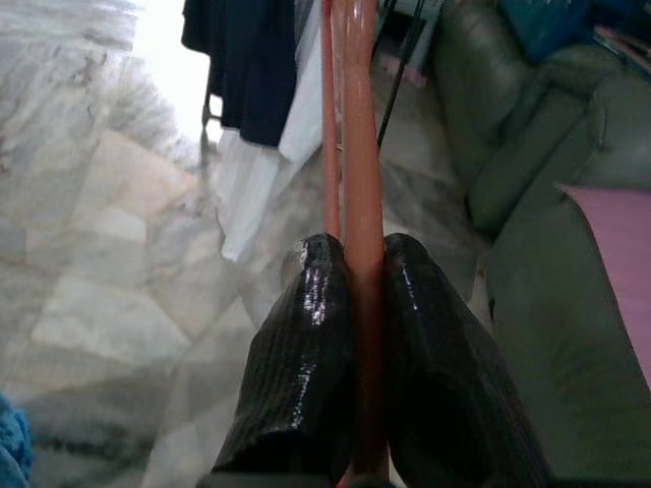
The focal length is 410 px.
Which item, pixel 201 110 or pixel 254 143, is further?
pixel 201 110

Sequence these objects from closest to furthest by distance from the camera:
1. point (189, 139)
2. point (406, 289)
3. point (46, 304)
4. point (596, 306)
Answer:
point (406, 289) < point (596, 306) < point (46, 304) < point (189, 139)

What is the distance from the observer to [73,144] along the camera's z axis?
40.93 inches

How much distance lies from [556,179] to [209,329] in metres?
0.76

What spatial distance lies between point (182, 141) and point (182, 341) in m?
0.61

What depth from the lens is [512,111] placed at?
1.04 metres

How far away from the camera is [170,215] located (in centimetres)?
96.9

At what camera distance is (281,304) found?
72mm

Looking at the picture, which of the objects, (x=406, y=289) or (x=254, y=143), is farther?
(x=254, y=143)

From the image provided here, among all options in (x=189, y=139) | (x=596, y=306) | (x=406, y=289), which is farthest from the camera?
(x=189, y=139)

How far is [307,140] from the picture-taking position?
2.236 ft

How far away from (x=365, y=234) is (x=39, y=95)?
137.1 centimetres

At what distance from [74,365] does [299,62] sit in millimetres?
637

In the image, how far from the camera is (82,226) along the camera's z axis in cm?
89.4

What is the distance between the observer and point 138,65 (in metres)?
1.35

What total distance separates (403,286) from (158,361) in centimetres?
78.7

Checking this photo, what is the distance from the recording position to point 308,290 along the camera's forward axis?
7.0 cm

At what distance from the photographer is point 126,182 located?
3.283ft

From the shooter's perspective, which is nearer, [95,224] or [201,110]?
[95,224]

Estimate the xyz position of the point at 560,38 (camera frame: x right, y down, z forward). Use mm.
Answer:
(555, -475, 960)

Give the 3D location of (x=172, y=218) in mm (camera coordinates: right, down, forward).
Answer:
(-357, -53, 967)

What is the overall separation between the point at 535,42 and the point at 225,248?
93.0cm

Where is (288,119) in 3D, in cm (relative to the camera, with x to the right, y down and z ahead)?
(-5.7, -19.2, 65.3)
